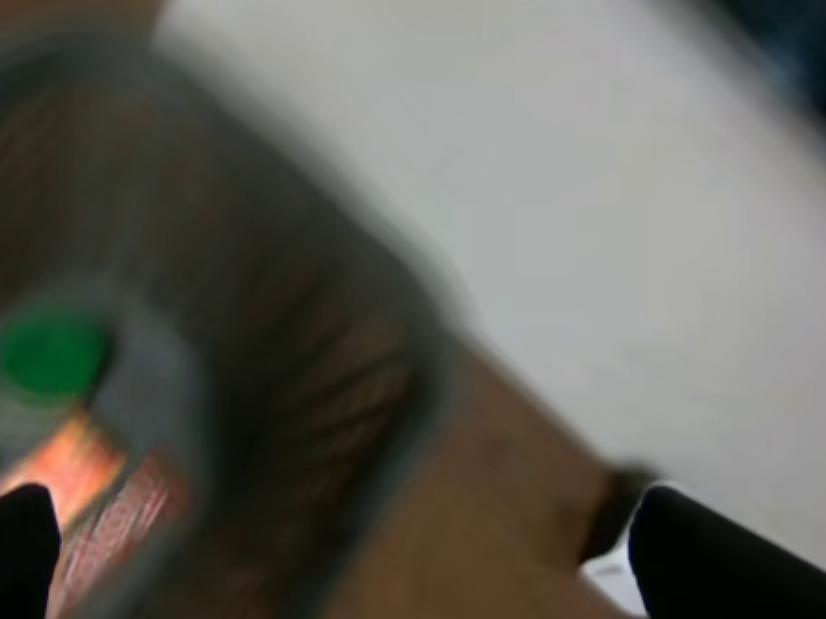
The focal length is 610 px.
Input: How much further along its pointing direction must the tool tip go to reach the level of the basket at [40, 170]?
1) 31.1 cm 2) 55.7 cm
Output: 1) 31.1 cm
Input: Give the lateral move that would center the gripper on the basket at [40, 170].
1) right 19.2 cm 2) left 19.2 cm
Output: 2) left 19.2 cm
